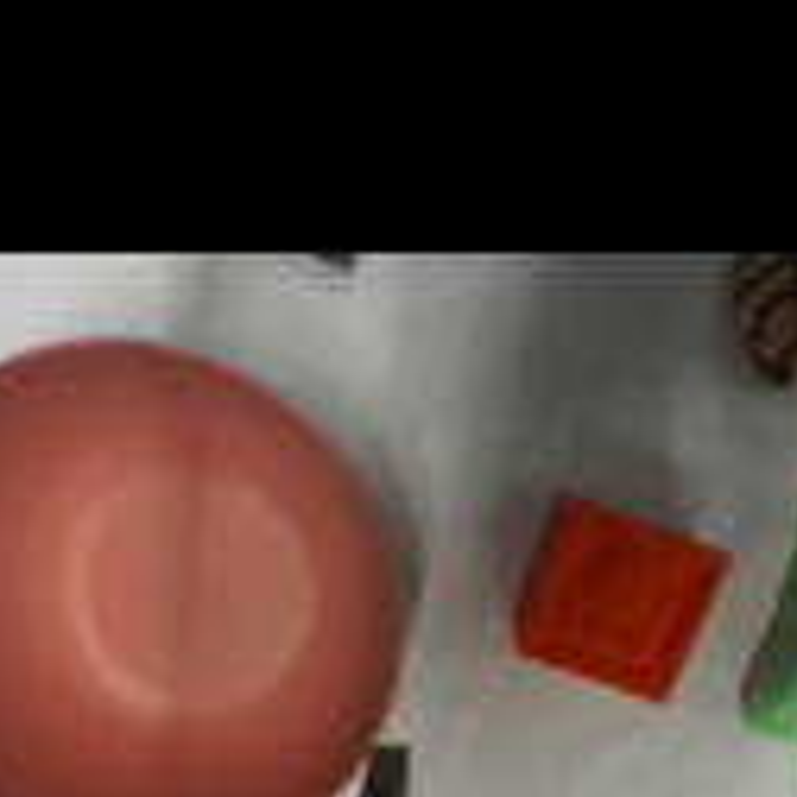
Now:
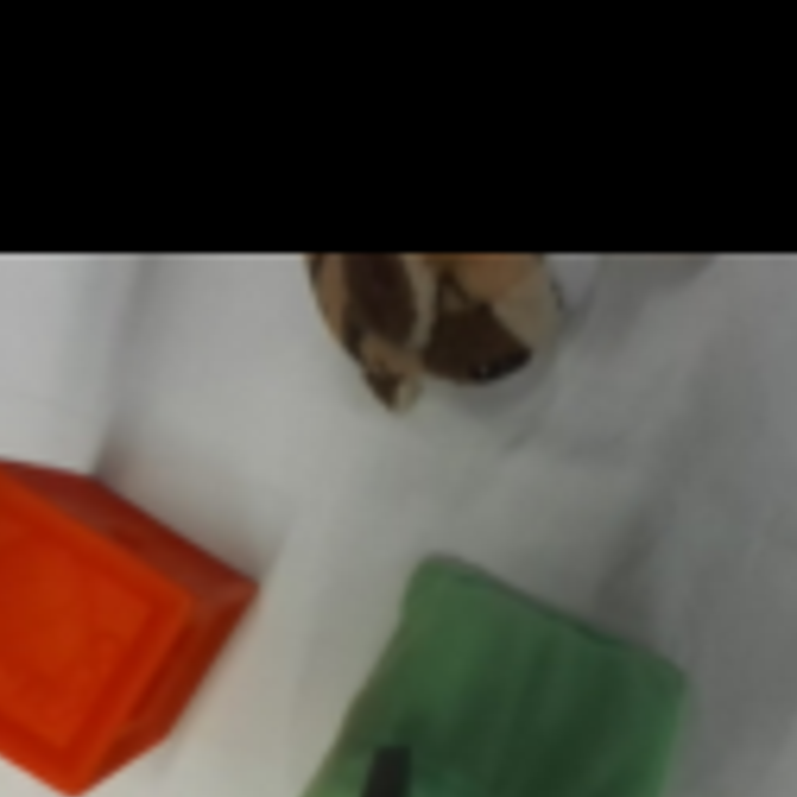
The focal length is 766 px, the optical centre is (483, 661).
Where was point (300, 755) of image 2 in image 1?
[736, 650]
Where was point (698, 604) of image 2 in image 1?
out of view
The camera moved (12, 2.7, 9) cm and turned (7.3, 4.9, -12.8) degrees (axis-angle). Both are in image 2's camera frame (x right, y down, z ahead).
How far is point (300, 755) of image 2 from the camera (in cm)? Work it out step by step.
In image 1: (736, 650)
Lens distortion: small
Without the rotation = (736, 650) rotated by (-7.3, -4.9, 12.8) degrees = (653, 795)
Disparity in x = 653 − 300 = 353 px
Pixels from centre = 653 − 483 = 170 px
Depth = (focal length × move right − pixels from centre × move ahead) / disparity = (766 × 12 − 170 × 9) / 353 = (9192 − 1530) / 353 = 7662 / 353 = 21.7 cm
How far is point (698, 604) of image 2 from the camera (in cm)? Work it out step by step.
In image 1: out of view, so can't triangulate
Estimated depth ≈ 21.2 cm
